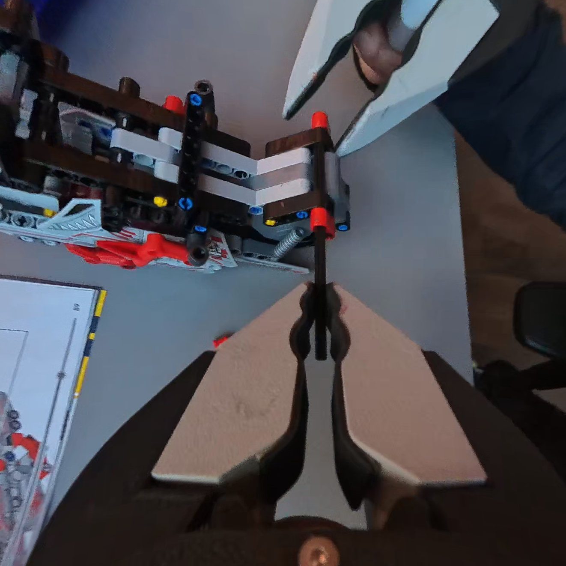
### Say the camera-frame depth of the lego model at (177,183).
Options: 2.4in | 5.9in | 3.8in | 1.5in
5.9in

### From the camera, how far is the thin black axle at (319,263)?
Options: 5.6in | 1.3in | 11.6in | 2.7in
5.6in

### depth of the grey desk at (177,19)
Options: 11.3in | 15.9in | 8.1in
11.3in

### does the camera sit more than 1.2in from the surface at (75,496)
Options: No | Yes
Yes

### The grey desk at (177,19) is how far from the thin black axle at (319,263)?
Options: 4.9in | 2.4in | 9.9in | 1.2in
9.9in

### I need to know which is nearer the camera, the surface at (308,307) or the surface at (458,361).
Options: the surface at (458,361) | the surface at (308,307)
the surface at (308,307)

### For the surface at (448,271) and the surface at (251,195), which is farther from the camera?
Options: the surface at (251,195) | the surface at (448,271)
the surface at (448,271)

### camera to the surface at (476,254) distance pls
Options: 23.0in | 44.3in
44.3in

